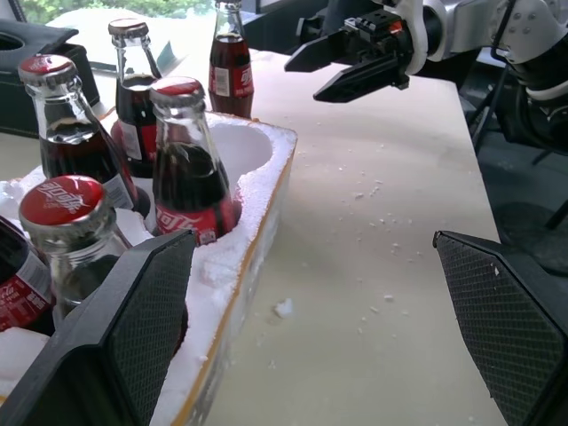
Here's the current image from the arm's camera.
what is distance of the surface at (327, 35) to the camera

32.8 centimetres.

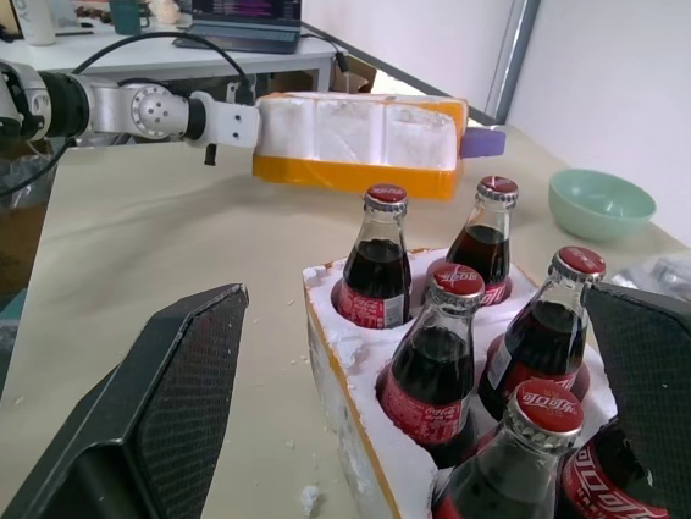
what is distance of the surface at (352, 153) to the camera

57.9 centimetres.

